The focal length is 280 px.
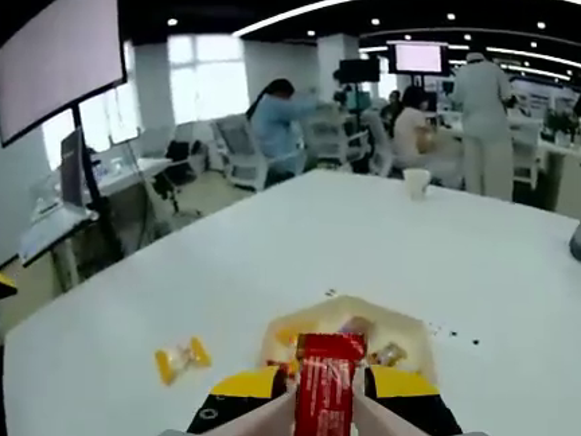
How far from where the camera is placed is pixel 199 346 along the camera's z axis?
34.3cm

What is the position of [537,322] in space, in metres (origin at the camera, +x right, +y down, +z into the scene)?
(0.351, 0.147, 0.274)

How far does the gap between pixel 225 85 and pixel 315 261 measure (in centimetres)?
545.8

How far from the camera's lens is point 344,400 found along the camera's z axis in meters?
0.10

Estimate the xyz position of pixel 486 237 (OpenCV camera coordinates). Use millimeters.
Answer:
(414, 37, 503)

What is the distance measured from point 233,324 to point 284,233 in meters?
0.29

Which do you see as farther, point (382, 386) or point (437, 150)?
point (437, 150)

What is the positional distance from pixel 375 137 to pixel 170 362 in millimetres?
2153

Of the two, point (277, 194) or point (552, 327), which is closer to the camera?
point (552, 327)

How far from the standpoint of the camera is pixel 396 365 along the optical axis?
0.27 m

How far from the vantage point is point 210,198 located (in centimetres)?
357.9

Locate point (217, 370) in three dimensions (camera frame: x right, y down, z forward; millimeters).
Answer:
(-97, 189, 314)

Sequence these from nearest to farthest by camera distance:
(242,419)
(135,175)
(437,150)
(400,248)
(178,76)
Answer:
(242,419) → (400,248) → (135,175) → (437,150) → (178,76)

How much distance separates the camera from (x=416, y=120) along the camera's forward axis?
2017 mm

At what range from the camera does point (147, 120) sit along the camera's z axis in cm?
420.9

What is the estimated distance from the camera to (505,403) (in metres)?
0.19

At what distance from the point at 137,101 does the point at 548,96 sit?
25.023ft

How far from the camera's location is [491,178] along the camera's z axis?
1.72 m

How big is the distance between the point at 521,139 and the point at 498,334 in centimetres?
201.1

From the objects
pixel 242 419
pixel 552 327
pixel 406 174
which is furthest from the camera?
pixel 406 174

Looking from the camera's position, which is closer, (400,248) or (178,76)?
(400,248)

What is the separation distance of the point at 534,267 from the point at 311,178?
0.78 meters

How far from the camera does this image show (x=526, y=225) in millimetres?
520
